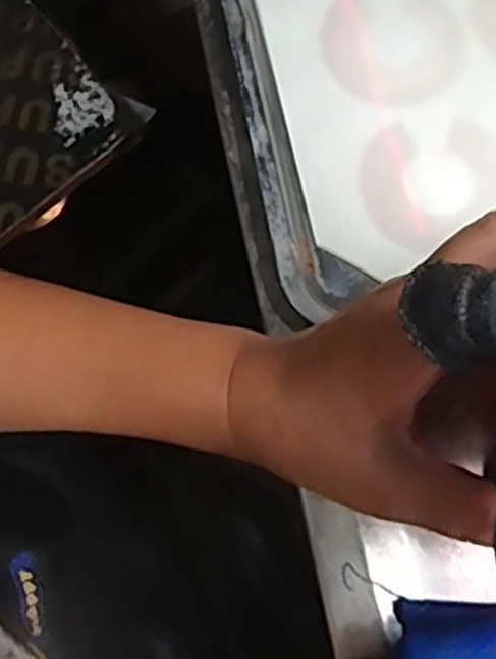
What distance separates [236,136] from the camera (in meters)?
0.408

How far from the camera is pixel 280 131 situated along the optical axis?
405 millimetres

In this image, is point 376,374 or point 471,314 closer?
point 471,314

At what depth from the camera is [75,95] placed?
0.585 metres

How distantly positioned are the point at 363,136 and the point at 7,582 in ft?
0.900

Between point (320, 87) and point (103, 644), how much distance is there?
0.293 meters

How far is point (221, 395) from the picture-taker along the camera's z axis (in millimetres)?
296

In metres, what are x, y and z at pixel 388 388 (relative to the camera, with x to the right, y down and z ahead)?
(0.049, 0.019, 0.264)

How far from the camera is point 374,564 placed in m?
0.363

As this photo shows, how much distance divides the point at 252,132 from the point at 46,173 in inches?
8.79

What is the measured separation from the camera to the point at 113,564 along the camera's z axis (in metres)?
0.369

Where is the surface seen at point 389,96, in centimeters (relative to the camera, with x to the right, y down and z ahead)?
(8.2, -13.5, 41.5)

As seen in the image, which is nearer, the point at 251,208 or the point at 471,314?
the point at 471,314

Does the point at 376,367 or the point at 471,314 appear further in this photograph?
the point at 376,367

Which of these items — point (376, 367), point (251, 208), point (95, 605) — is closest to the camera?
point (376, 367)

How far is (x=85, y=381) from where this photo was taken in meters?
0.306

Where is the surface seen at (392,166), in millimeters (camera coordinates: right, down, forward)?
(82, -92, 410)

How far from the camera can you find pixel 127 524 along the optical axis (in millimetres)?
380

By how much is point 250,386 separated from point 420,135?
200 millimetres

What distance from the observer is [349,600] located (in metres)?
0.363

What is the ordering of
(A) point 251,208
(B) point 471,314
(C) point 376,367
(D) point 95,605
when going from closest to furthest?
1. (B) point 471,314
2. (C) point 376,367
3. (D) point 95,605
4. (A) point 251,208

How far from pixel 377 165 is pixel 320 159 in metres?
0.032

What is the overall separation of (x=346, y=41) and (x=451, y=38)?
0.063m
